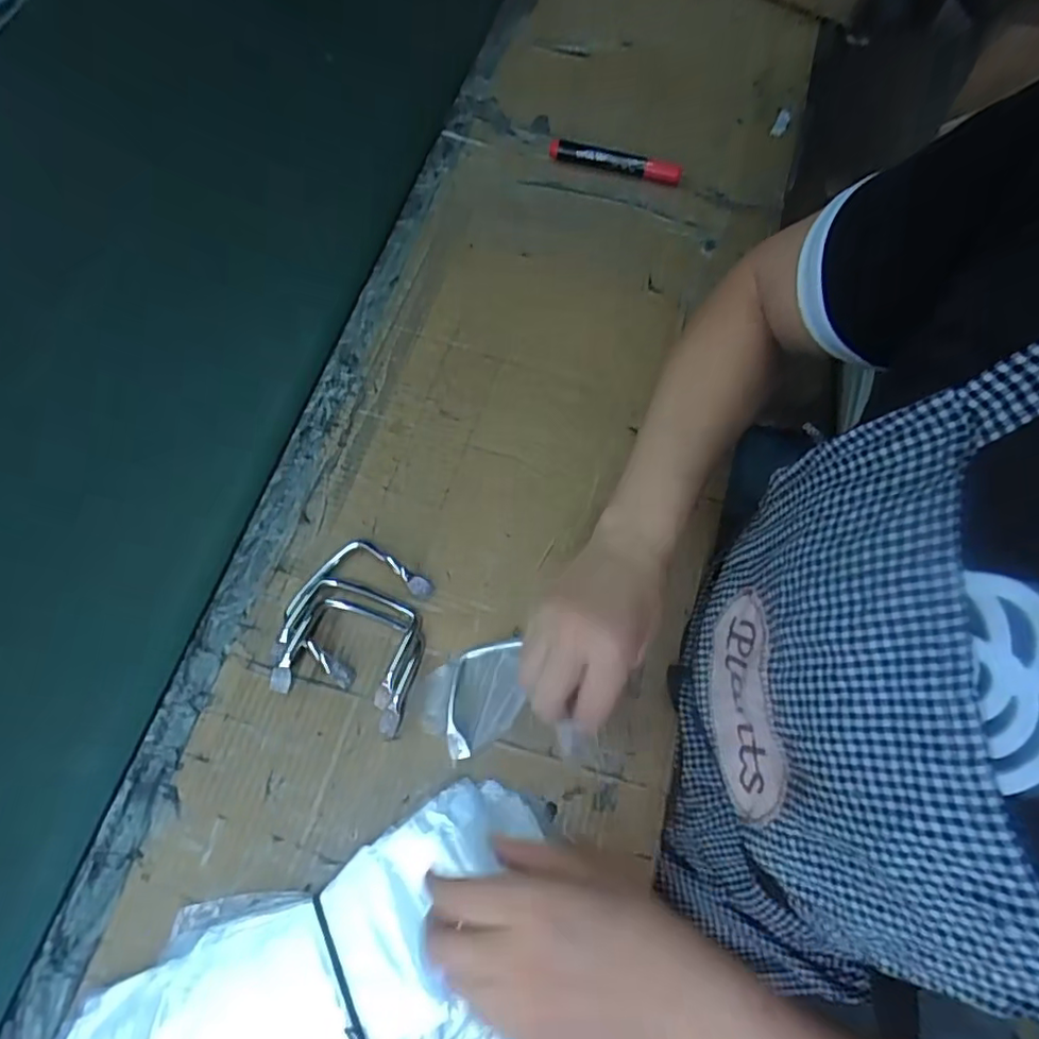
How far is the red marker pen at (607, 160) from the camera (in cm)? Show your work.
Edges: (549, 147), (681, 177)
Actual size across the view ≈ 13.4 cm
Apparent size = √((681 − 549)² + (177 − 147)²) = 135 px
Focal length ≈ 650 px
Depth = focal length × actual size ÷ apparent size = 650 × 13.4 ÷ 135 = 64.5 cm
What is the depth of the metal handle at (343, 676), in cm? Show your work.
Edges: (292, 633), (413, 683)
Actual size across the view ≈ 9.3 cm
Apparent size = √((413 − 292)² + (683 − 633)²) = 131 px
Depth = focal length × actual size ÷ apparent size = 650 × 9.3 ÷ 131 = 46.1 cm
